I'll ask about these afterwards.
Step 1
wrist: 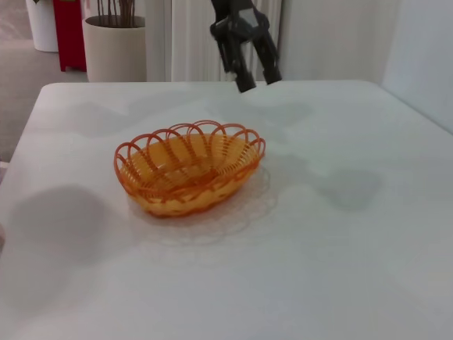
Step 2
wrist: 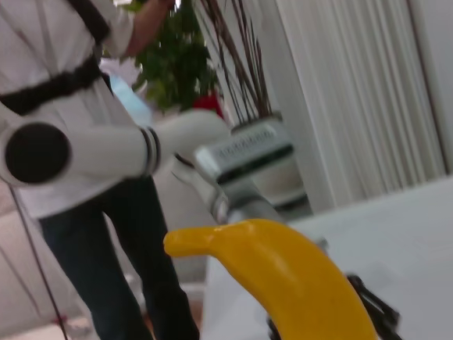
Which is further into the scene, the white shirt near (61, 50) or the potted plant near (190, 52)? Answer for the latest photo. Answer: potted plant
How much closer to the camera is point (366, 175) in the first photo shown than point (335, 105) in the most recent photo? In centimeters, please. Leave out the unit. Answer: 105.9
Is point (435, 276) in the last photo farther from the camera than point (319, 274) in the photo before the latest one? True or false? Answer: True.
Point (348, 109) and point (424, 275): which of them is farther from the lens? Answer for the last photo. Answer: point (348, 109)
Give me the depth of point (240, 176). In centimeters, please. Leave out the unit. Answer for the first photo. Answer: 46.9
